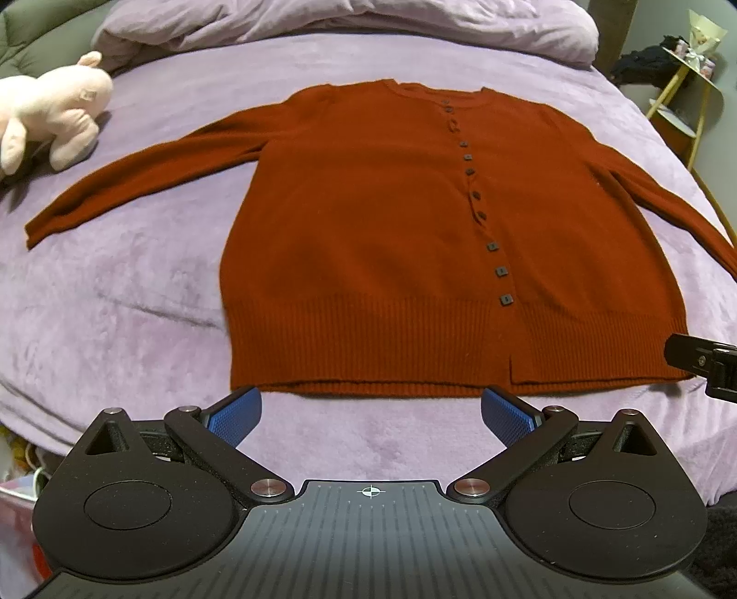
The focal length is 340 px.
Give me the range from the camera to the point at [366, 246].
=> Close to 29.2 centimeters.
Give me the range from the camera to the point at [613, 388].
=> Close to 23.9 centimeters.
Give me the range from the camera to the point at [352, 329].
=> Close to 25.1 centimeters.
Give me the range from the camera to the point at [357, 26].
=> Close to 71.4 centimeters.
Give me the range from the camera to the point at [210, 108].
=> Close to 47.6 centimeters.
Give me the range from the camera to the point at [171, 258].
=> Close to 30.0 centimeters.
